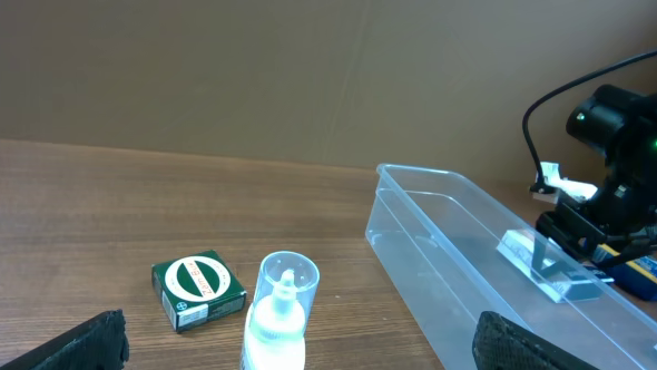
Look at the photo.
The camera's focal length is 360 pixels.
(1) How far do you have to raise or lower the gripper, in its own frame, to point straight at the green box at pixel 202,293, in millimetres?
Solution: 134mm down
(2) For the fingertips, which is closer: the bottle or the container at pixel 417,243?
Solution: the bottle
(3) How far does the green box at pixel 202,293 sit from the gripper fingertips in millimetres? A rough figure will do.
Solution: 233mm
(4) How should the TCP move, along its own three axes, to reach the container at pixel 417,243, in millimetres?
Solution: 118mm right, 129mm down, 243mm forward
